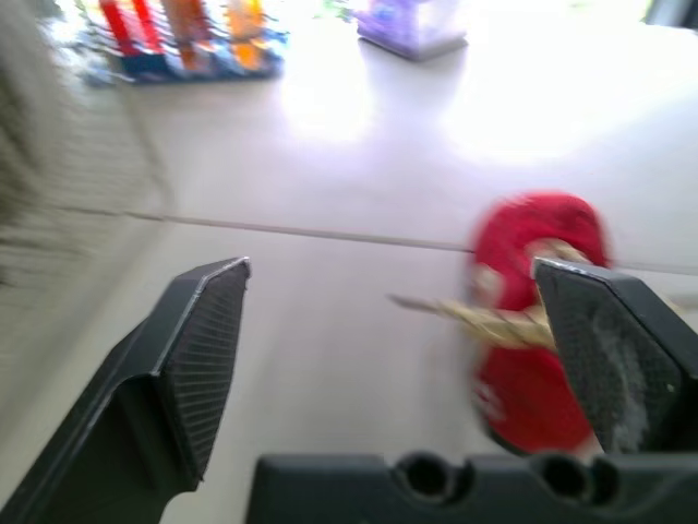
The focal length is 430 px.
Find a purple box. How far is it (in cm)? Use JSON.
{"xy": [410, 23], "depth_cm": 45.2}
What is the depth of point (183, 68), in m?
0.47
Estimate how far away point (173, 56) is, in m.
0.46
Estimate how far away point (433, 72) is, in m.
0.47
